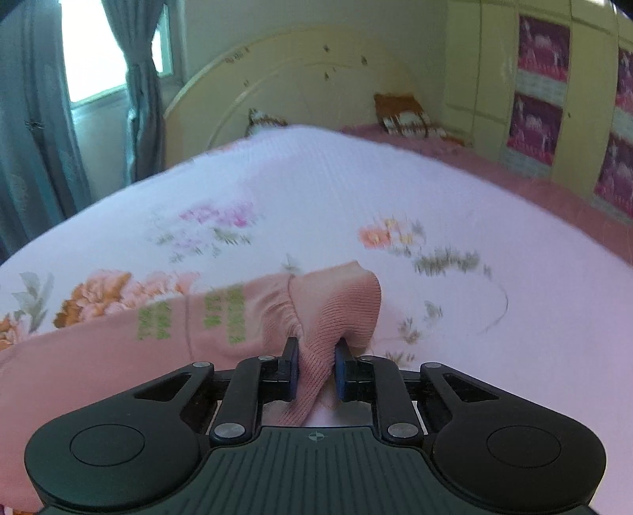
Estimate depth: pixel (x=461, y=384). No need to be exact.
3 in

Can you tell how far pixel (x=413, y=159) is from the camera? No need to be exact.
18 in

I'd like to know the distance between pixel (x=220, y=325) and pixel (x=503, y=266). No need to be exact.
10 in

